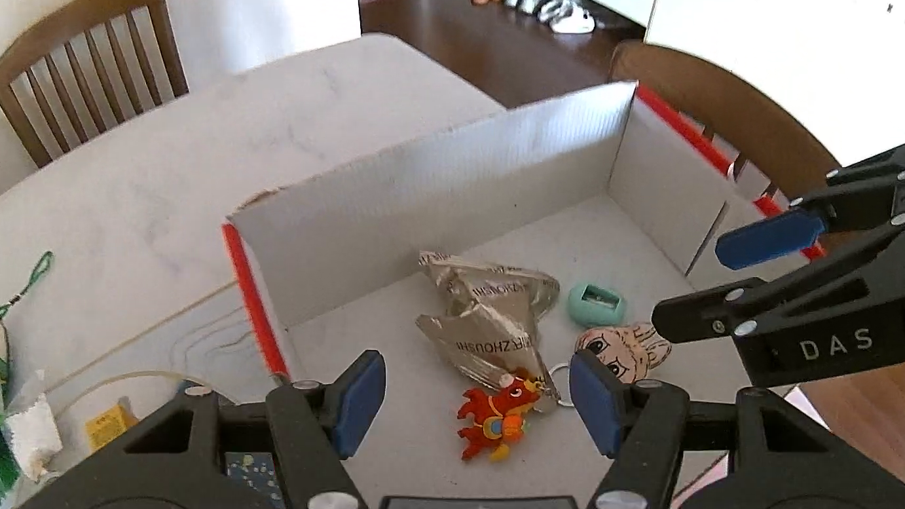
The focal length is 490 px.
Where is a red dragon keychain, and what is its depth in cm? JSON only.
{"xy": [499, 417], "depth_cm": 25.9}
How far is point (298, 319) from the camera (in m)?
0.304
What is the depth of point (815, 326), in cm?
10.1
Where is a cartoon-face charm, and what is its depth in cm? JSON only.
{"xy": [634, 349], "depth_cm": 27.6}
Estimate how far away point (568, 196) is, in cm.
37.5
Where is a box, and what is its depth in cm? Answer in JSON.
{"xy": [598, 187], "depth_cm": 38.8}
